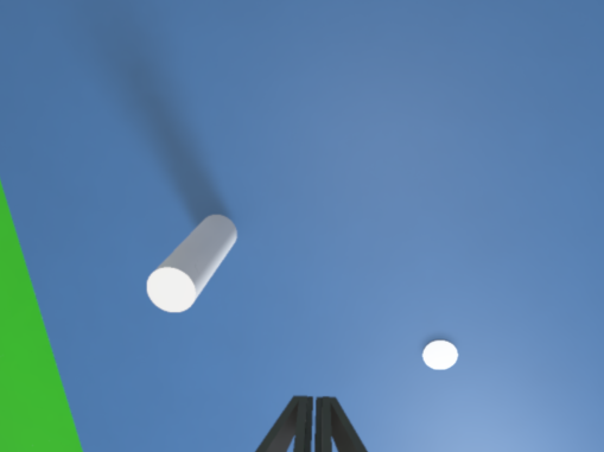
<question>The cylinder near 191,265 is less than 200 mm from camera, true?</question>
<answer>nope</answer>
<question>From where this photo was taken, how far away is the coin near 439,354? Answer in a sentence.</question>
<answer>Seen from the camera, the coin near 439,354 lies at a depth of 33.6 cm.</answer>
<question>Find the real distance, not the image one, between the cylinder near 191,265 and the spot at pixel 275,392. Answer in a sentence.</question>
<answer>The distance of the cylinder near 191,265 from the spot at pixel 275,392 is about 15.9 cm.</answer>
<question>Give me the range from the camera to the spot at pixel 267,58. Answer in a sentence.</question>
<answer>The distance from the camera to the spot at pixel 267,58 is 28.4 cm.</answer>
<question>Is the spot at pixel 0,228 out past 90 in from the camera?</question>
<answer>nope</answer>
